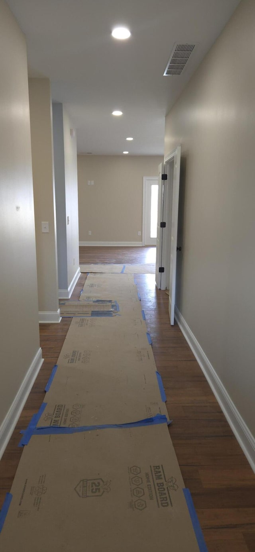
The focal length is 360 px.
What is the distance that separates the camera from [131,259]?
8.23 meters

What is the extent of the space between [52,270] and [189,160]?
1.87 m

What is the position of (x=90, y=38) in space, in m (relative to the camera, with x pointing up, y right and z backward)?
(1.78, -0.28, -2.66)

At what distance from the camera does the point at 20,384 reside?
8.00 ft

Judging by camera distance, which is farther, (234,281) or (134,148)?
(134,148)

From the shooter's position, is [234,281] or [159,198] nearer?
[234,281]

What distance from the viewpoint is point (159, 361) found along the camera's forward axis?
3.15 metres

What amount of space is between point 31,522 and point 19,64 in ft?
8.81

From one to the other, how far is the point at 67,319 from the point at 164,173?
2598 millimetres

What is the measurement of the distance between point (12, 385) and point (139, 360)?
3.97 ft

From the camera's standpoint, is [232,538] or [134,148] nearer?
[232,538]

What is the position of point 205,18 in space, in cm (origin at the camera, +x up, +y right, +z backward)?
(171, 52, -236)

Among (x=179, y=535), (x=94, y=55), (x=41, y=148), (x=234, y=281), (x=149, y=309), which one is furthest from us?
(x=149, y=309)

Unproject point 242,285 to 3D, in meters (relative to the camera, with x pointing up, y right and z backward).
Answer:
(-0.06, 0.68, -2.11)

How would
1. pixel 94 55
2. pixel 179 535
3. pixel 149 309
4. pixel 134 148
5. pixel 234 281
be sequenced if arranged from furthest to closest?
1. pixel 134 148
2. pixel 149 309
3. pixel 94 55
4. pixel 234 281
5. pixel 179 535

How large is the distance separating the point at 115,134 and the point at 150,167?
3.45m

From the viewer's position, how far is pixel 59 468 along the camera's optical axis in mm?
1857

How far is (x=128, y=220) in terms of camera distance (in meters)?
10.0

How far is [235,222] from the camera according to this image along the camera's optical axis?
2240 millimetres

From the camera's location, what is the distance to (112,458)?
1.93m

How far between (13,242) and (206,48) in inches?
86.0

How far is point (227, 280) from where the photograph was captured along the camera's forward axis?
2.40 metres

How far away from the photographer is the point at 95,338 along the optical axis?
3.60 meters
